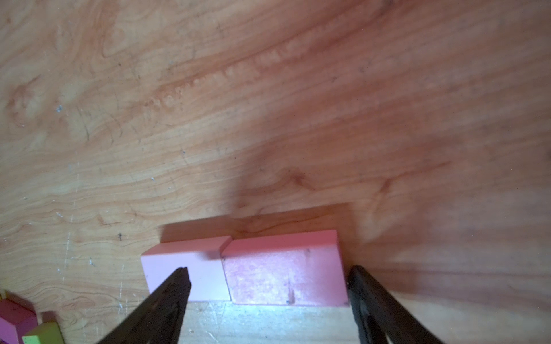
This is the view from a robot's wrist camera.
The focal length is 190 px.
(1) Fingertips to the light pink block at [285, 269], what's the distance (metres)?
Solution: ~0.011m
